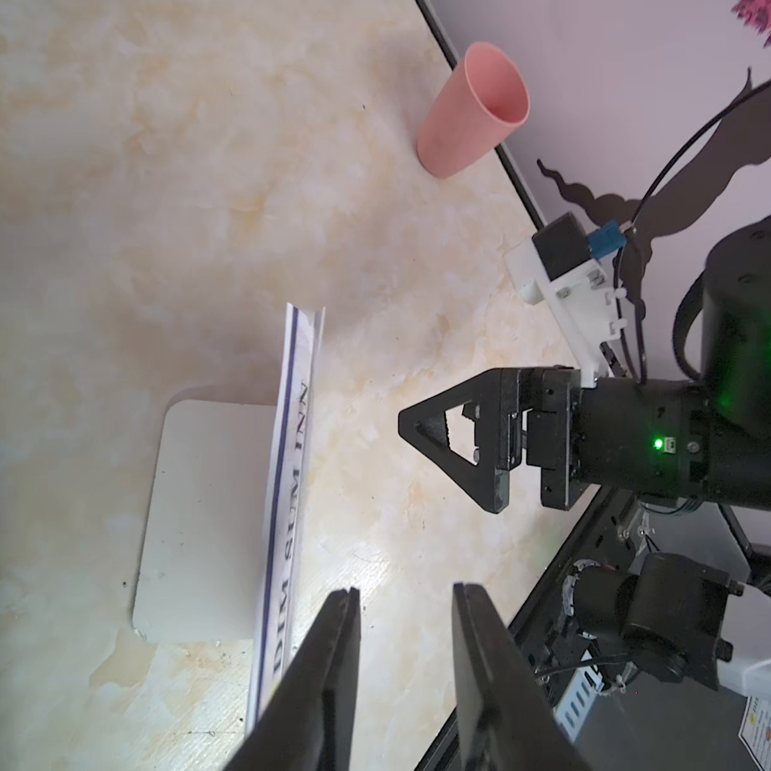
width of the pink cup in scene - 0.07 m
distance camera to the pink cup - 0.38 m
